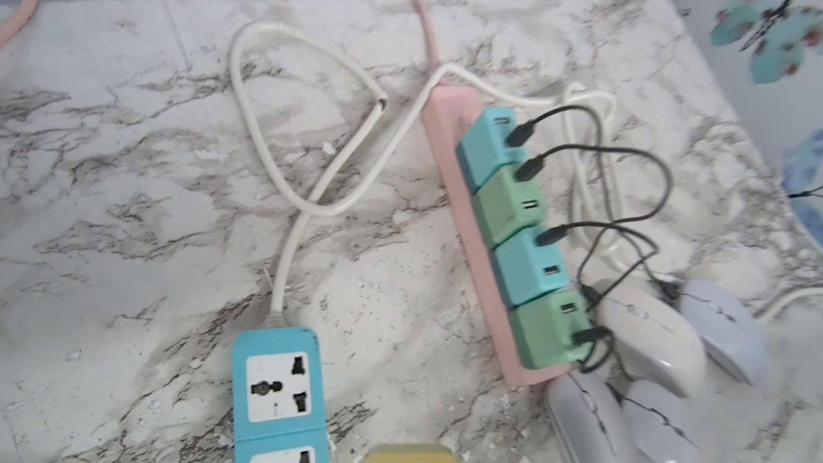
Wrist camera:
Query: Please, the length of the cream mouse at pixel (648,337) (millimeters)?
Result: About 103 millimeters, I think.
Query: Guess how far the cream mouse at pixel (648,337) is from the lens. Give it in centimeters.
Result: I'd say 33.7 centimeters.
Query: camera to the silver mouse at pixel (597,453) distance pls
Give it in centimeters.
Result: The depth is 29.6 centimeters.
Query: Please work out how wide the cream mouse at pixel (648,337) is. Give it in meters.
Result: Best guess: 0.063 meters.
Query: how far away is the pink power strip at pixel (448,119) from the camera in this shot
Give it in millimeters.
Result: 331 millimeters from the camera.
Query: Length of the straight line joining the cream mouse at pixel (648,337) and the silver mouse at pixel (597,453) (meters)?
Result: Straight line: 0.103 meters.
